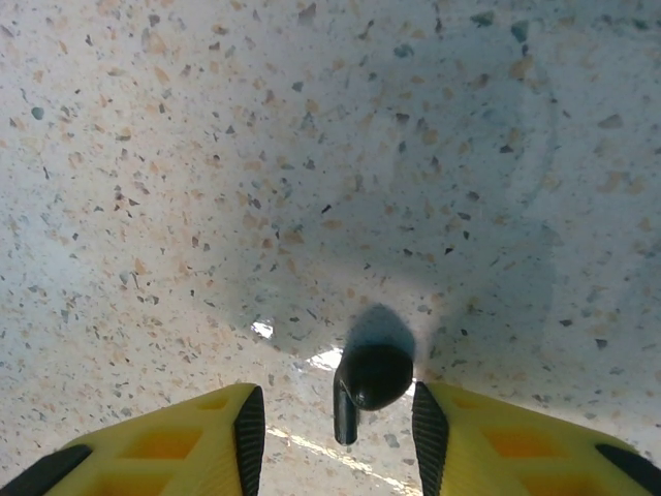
Before I do anything, I need to know how wide the single black earbud @ 374,374 is. Measure in centimetres. Number only.
1.4

